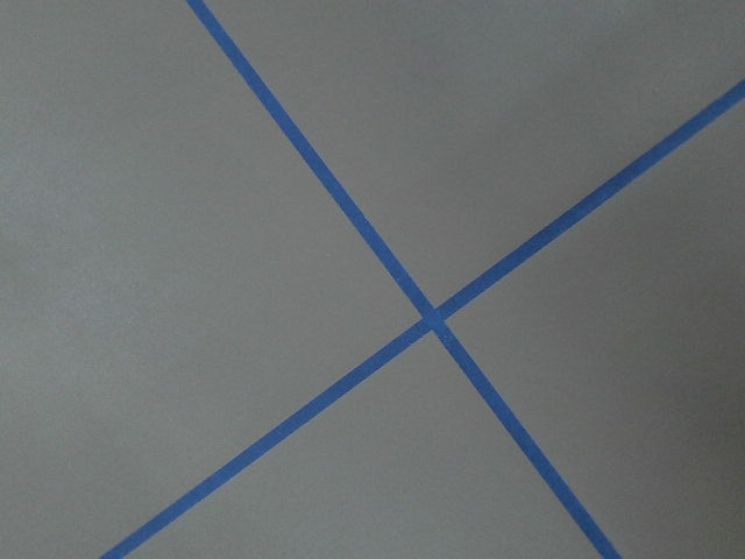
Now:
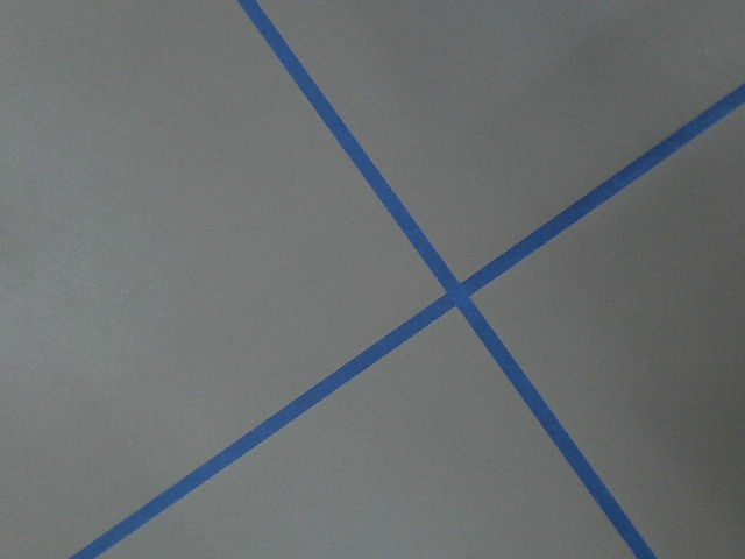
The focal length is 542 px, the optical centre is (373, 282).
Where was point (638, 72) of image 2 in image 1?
[594, 109]
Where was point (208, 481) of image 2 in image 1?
[207, 498]
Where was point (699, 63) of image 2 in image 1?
[650, 99]
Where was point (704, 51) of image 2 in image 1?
[656, 88]
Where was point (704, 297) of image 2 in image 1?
[663, 317]
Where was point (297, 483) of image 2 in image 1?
[288, 499]
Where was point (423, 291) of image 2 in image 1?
[400, 317]
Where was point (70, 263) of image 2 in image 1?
[77, 298]
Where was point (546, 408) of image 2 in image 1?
[518, 424]
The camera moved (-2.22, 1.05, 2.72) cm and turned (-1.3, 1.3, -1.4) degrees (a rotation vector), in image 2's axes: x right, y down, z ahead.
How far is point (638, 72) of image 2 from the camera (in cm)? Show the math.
Match in image 1: (594, 109)
Lens distortion: small
Without the rotation = (594, 109) rotated by (1.3, -1.3, 1.4) degrees = (586, 102)
Disparity in x = 586 - 638 = -52 px
Pixels from centre = 586 - 373 = 213 px
Depth = (focal length · move right - pixels from centre · move ahead) / disparity = (542 · (-2.22) - 213 · 2.72) / (-52) = (-1203.24 - 579.36) / (-52) = -1782.6 / (-52) = 34.3 cm
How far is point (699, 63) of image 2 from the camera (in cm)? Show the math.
Match in image 1: (650, 99)
Lens distortion: small
Without the rotation = (650, 99) rotated by (1.3, -1.3, 1.4) degrees = (641, 94)
Disparity in x = 641 - 699 = -58 px
Pixels from centre = 641 - 373 = 268 px
Depth = (focal length · move right - pixels from centre · move ahead) / disparity = (542 · (-2.22) - 268 · 2.72) / (-58) = (-1203.24 - 728.96) / (-58) = -1932.2 / (-58) = 33.3 cm
